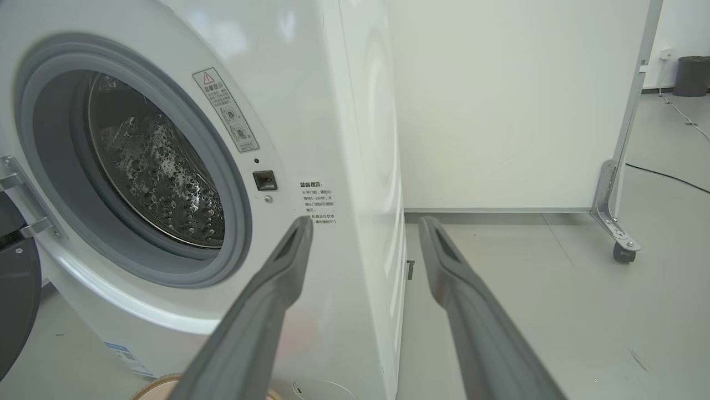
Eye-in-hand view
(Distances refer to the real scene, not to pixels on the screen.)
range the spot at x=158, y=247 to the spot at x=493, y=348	0.558 meters.
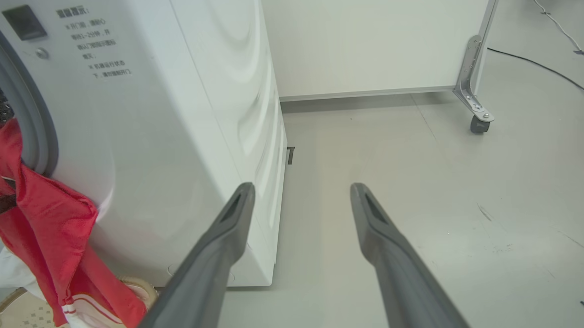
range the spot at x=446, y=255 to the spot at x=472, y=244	0.067 meters.
